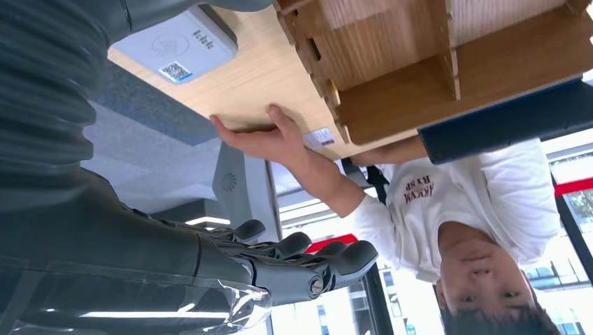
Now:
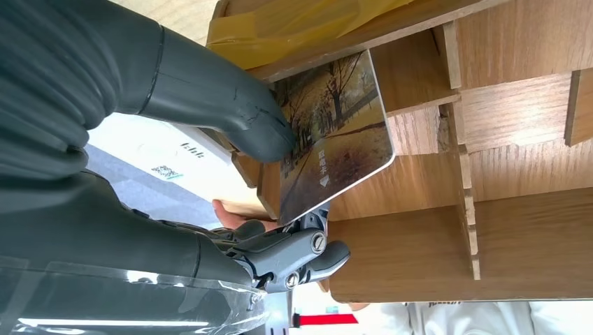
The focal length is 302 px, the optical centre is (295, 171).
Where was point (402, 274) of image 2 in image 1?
[403, 112]
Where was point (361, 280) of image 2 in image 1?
[373, 125]
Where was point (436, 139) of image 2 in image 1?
out of view
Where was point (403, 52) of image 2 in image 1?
out of view
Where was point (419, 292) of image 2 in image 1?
[417, 120]
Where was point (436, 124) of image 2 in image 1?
out of view
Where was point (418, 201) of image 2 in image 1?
[408, 56]
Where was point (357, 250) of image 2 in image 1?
[365, 106]
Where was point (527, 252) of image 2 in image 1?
[490, 73]
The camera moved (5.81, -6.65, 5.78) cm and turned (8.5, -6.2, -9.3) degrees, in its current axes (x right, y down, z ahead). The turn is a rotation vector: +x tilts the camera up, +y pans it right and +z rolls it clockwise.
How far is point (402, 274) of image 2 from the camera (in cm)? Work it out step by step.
Same point in image 1: (403, 112)
Lens distortion: small
With the camera's turn undone = (403, 112) rotated by (-8.5, 6.2, 9.3) degrees = (444, 177)
Parallax in y = 177 − 274 = -97 px
Pixels from centre = 177 − 171 = 6 px
Depth = (focal length × move down − pixels from centre × move ahead) / parallax = (302 × (-6.65) − 6 × 5.78) / (-97) = (-2008.3 − 34.68) / (-97) = -2042.98 / (-97) = 21.1 cm
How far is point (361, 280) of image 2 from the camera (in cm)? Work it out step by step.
Same point in image 1: (373, 125)
Lens distortion: small
With the camera's turn undone = (373, 125) rotated by (-8.5, 6.2, 9.3) degrees = (411, 185)
Parallax in y = 185 − 280 = -95 px
Pixels from centre = 185 − 171 = 14 px
Depth = (focal length × move down − pixels from centre × move ahead) / parallax = (302 × (-6.65) − 14 × 5.78) / (-95) = (-2008.3 − 80.92) / (-95) = -2089.22 / (-95) = 22.0 cm
